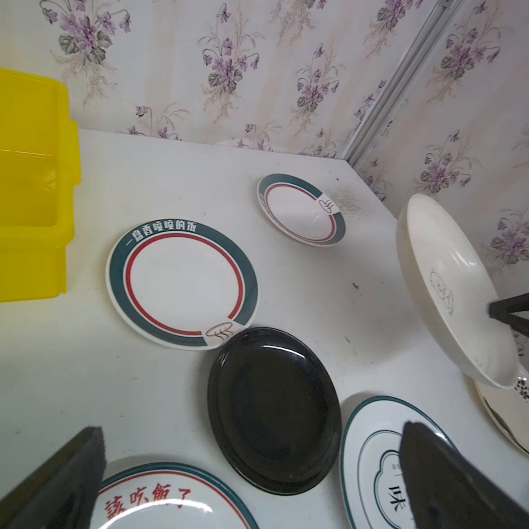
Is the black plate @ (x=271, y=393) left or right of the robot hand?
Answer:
Right
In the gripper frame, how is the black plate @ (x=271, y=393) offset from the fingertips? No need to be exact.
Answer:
21 millimeters right / 170 millimeters down / 173 millimeters forward
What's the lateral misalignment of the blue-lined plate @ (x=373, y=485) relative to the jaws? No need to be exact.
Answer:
125 millimeters right
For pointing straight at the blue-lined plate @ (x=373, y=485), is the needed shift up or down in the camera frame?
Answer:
Down
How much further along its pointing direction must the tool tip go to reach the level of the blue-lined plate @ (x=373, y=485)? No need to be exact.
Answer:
123 millimeters
